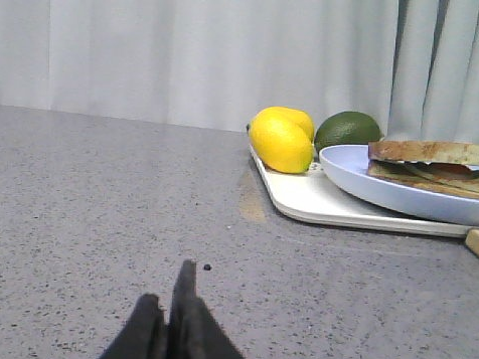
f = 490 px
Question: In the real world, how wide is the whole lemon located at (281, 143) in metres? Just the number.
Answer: 0.055

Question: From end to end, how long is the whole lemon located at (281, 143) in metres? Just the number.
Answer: 0.087

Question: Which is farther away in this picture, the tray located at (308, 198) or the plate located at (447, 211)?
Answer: tray

